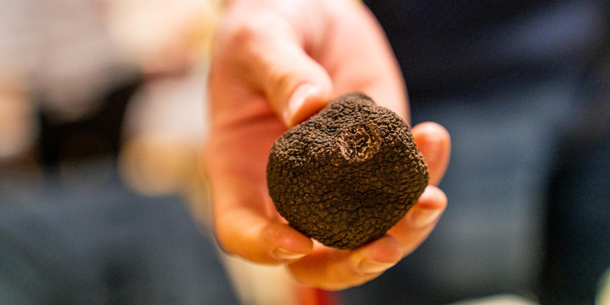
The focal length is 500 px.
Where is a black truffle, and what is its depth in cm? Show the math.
Position in the image: (346, 172)
Edge pixels: (275, 205), (412, 141)
Size in the image = sqrt((412 - 275)^2 + (205 - 141)^2) = 151 px
Physical size: about 6.0 cm
Distance from the camera = focal length * physical size / size in the image = 500 * 6.0 / 151 = 19.9 cm
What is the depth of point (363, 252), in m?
0.212
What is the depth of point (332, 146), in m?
0.194
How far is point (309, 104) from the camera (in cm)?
20.9
